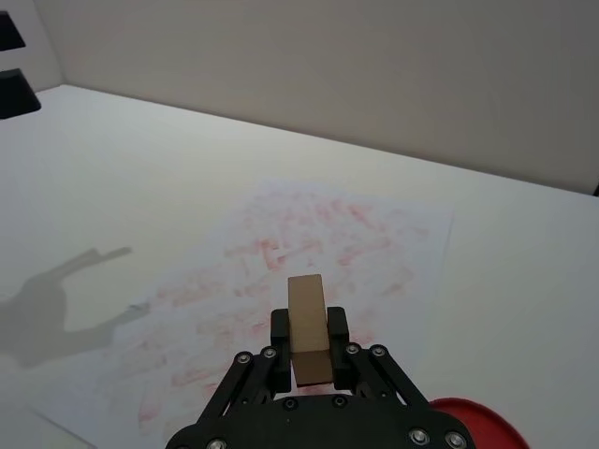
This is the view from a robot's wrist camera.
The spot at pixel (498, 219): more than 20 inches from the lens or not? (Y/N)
N
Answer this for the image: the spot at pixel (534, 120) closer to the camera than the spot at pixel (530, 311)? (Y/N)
N
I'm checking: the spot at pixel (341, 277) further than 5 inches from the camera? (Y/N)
Y
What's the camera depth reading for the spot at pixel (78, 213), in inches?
It's about 15.2 inches away.
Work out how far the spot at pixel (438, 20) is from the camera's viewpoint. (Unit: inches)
14.2 inches from the camera.
